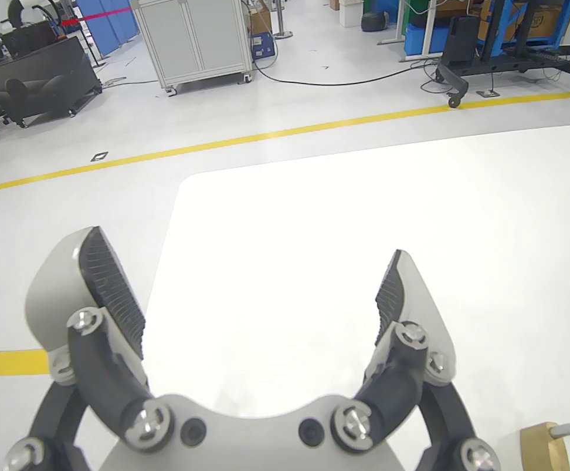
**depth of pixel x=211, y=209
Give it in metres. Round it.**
0.4 m

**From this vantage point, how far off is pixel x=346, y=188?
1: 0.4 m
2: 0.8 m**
1

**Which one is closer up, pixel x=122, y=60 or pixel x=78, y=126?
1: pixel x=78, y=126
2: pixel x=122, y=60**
1

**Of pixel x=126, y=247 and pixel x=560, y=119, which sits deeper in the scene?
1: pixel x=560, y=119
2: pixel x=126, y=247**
1

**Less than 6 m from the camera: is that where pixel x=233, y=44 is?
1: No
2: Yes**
2

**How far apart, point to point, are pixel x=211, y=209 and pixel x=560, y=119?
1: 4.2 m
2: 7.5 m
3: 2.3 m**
3

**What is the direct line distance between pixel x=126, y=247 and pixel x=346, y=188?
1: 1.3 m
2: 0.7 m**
1

